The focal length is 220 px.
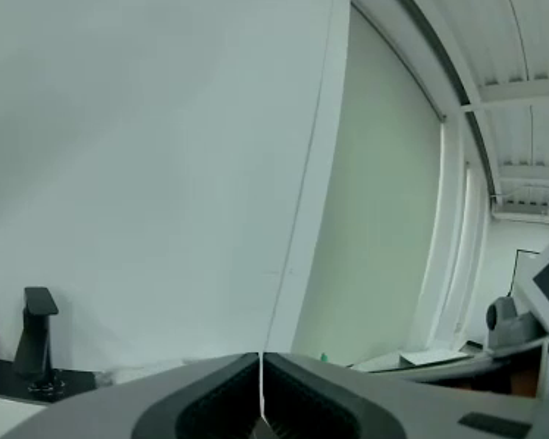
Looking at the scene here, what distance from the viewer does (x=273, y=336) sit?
560 millimetres

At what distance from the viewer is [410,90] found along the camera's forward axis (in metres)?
1.414

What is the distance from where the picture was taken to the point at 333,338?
0.996 m

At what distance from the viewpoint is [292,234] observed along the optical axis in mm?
582

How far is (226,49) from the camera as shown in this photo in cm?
46.6

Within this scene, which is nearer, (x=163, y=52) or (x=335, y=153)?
(x=163, y=52)

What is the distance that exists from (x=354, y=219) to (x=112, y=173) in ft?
3.133

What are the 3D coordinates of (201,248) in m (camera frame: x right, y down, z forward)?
(-0.154, 0.061, 0.451)

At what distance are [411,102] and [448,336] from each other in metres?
2.262

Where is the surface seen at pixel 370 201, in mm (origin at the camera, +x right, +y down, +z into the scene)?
(490, -96, 1095)

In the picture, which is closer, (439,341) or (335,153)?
(335,153)

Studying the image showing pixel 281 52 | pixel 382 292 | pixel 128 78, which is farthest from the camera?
pixel 382 292

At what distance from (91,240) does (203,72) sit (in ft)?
1.373

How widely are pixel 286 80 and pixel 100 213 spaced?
55.3 cm

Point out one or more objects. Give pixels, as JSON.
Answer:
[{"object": "black faucet", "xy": [38, 338]}]

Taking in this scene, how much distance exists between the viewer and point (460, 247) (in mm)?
1781

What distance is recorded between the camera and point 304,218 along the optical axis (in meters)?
0.601

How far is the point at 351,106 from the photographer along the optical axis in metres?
0.991
